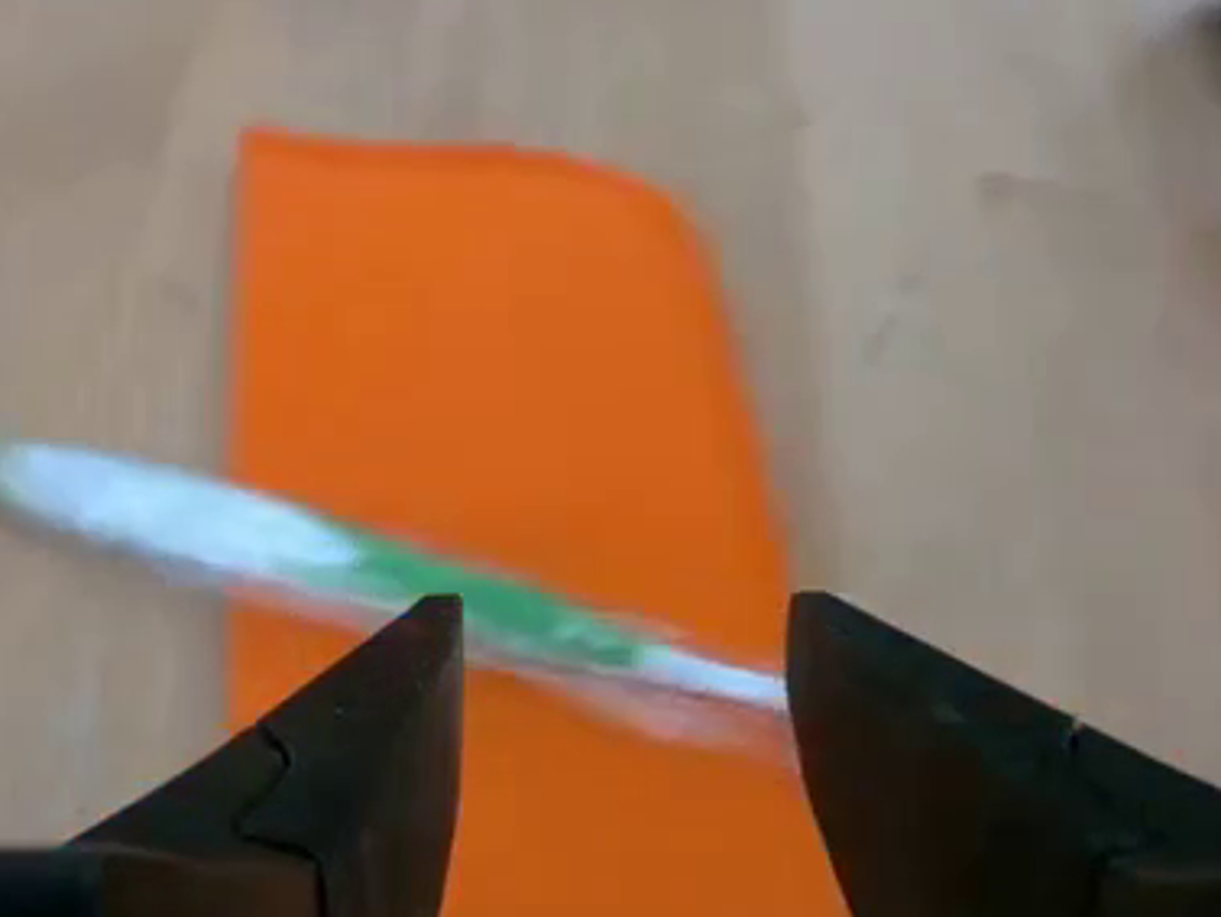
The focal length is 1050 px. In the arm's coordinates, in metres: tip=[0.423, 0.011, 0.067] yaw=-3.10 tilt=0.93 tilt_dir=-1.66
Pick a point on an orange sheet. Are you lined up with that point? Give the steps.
Orange sheet: at (490, 400)
Where the gripper would land if lowered vertically: (515, 793)
Error right in the picture ≈ -0.005 m
Error up in the picture ≈ 0.071 m
Picture right, in the arm's axes = (cos(yaw), sin(yaw)) = (cos(-3.10), sin(-3.10)) = (-0.999, -0.042)
Picture up, in the arm's axes = (-sin(yaw), cos(yaw)) = (0.042, -0.999)
Move = error right × picture right + error up × picture up = -0.005 × (-0.999, -0.042) + 0.071 × (0.042, -0.999) = (0.008, -0.071) m
Goal = tip + move = (0.423, 0.011) + (0.008, -0.071) = (0.431, -0.060) m
Length of the move = √(0.008² + (-0.071)²) = 0.071 m
Lined up (within 0.02 m)? 0.071 ≥ 0.02, so no
